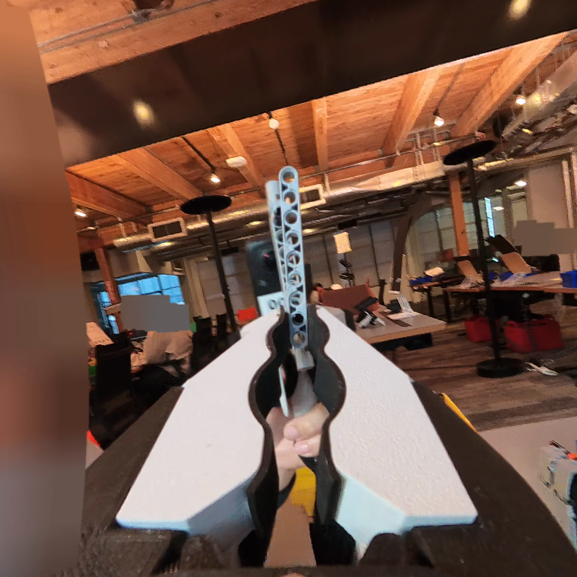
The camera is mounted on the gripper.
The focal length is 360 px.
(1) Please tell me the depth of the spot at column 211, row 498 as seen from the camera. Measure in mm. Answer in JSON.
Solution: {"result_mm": 62}
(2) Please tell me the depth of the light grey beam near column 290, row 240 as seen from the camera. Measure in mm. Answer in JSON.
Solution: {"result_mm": 145}
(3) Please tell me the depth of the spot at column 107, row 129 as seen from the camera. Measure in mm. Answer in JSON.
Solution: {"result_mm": 3067}
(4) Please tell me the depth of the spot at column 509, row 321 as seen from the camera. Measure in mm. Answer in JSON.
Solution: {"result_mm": 3670}
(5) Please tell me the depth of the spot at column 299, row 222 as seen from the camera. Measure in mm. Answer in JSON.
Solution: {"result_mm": 144}
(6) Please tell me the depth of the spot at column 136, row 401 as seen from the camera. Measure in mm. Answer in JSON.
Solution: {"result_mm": 2649}
